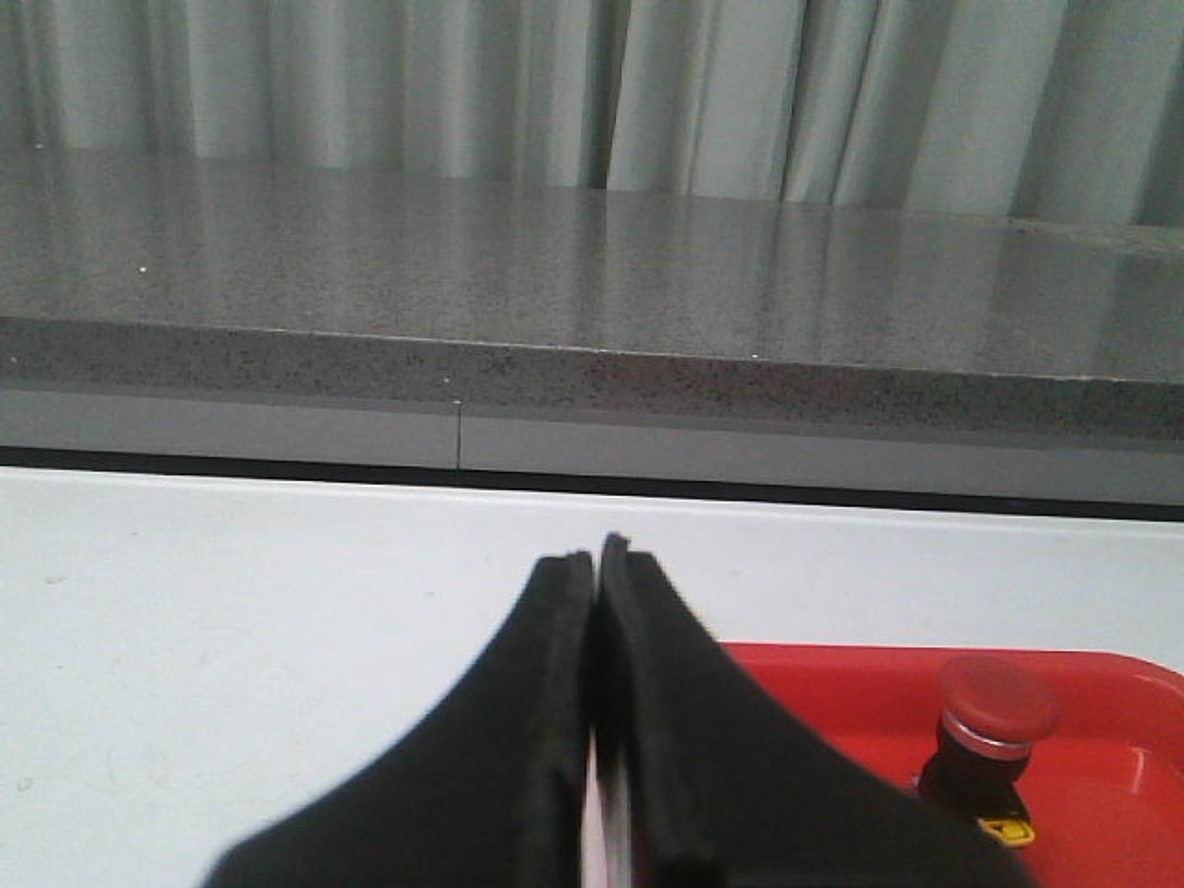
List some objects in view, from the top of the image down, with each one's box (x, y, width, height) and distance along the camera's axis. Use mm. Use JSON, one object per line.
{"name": "gray curtain", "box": [0, 0, 1184, 226], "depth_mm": 1185}
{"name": "red plastic tray", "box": [727, 644, 457, 244], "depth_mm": 372}

